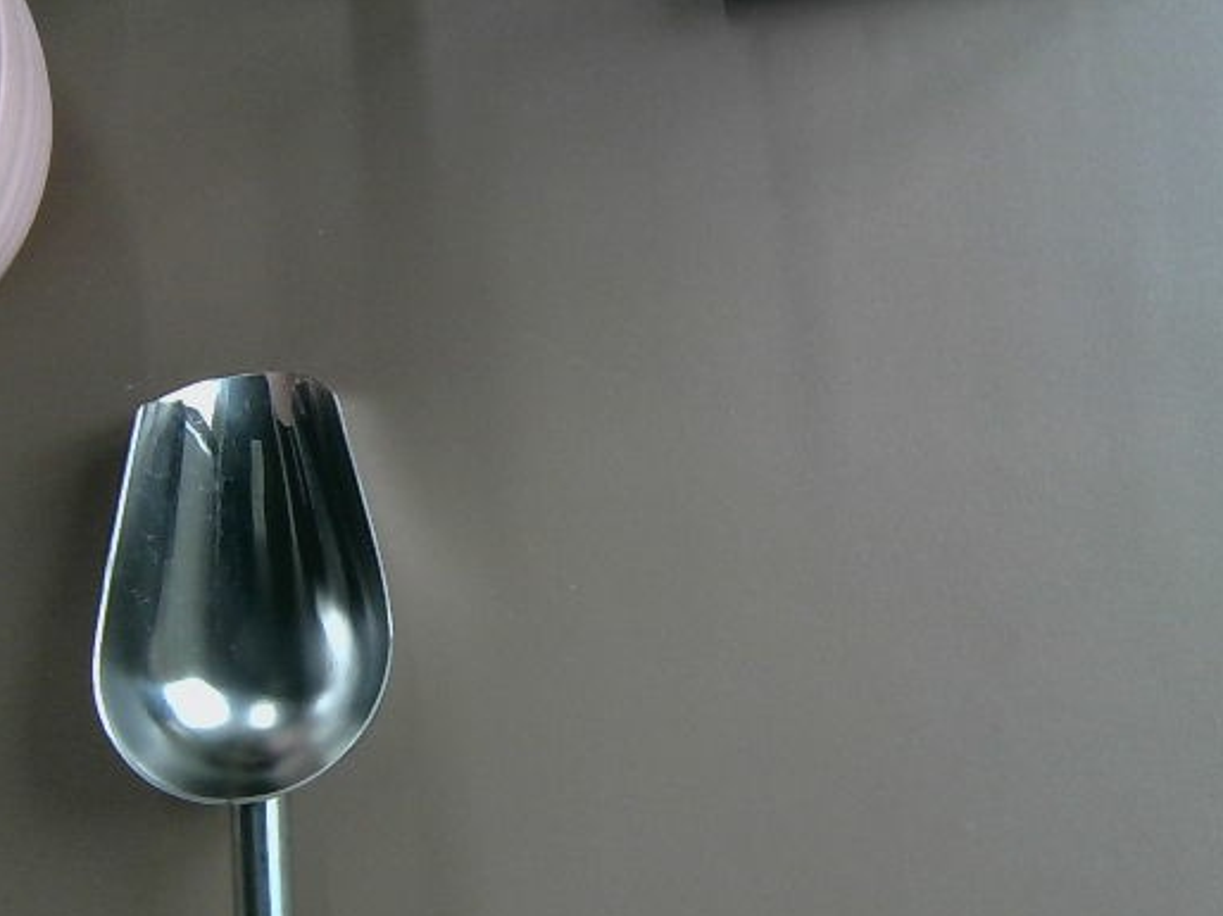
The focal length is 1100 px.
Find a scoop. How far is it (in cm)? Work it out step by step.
Pixel: (246, 619)
Edges: (93, 674), (371, 714)
Apparent size = sqrt((371 - 93)**2 + (714 - 674)**2) = 281 px
True size ~ 9.0 cm
Depth = focal length * true size / apparent size = 1100 * 9.0 / 281 = 35.2 cm
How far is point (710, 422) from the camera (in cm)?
40.6
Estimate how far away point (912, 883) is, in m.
0.404
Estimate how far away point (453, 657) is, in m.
0.399
